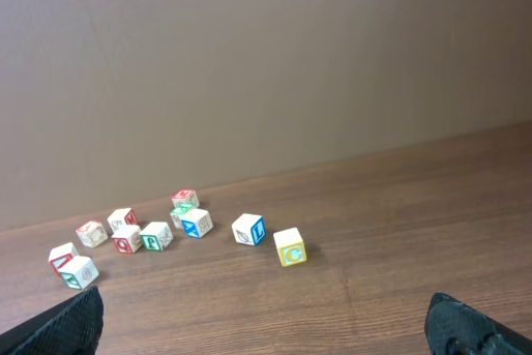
Does the numbered cube at pixel <248, 227> measure wider than 70 mm across? Yes or no? no
Am I right that the green-faced cube at pixel <156, 236> is wider than 28 mm? Yes or no? yes
From the camera, how far is the numbered cube at pixel <248, 227>, in mm? 431 mm
